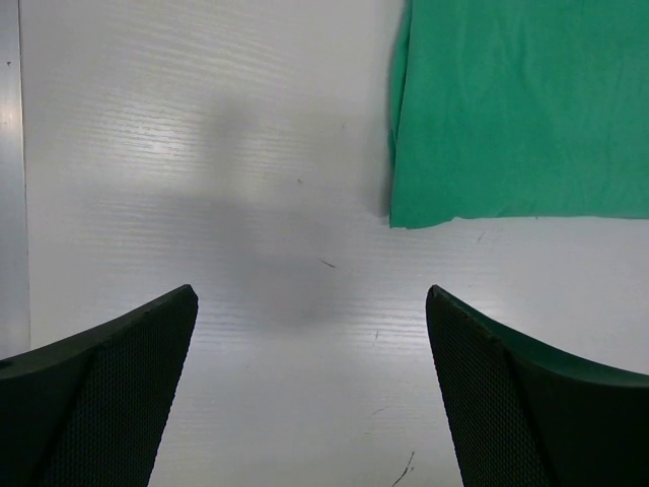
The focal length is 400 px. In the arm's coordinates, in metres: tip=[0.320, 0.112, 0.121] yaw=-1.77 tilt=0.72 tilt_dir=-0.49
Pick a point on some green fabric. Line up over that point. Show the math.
Green fabric: at (519, 96)
Going straight down, the gripper lands at: (274, 240)
Offset right in the picture ≈ 0.160 m
Offset up in the picture ≈ 0.092 m
Picture right, in the arm's axes = (cos(yaw), sin(yaw)) = (cos(-1.77), sin(-1.77)) = (-0.198, -0.980)
Picture up, in the arm's axes = (-sin(yaw), cos(yaw)) = (0.980, -0.198)
Move = offset right × picture right + offset up × picture up = 0.160 × (-0.198, -0.980) + 0.092 × (0.980, -0.198) = (0.058, -0.175) m
New position = tip + move = (0.320, 0.112) + (0.058, -0.175) = (0.378, -0.063) m
Distance to move = √(0.058² + (-0.175)²) = 0.184 m
Lined up already (within 0.02 m)? 0.184 ≥ 0.02, so no
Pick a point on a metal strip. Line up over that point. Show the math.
Metal strip: at (14, 271)
Going straight down, the gripper lands at: (274, 240)
Offset right in the picture ≈ -0.147 m
Offset up in the picture ≈ -0.011 m
Picture right, in the arm's axes = (cos(yaw), sin(yaw)) = (cos(-1.77), sin(-1.77)) = (-0.198, -0.980)
Picture up, in the arm's axes = (-sin(yaw), cos(yaw)) = (0.980, -0.198)
Move = offset right × picture right + offset up × picture up = -0.147 × (-0.198, -0.980) + (-0.011) × (0.980, -0.198) = (0.018, 0.146) m
New position = tip + move = (0.320, 0.112) + (0.018, 0.146) = (0.338, 0.258) m
Distance to move = √(0.018² + 0.146²) = 0.147 m
Lined up already (within 0.02 m)? 0.147 ≥ 0.02, so no
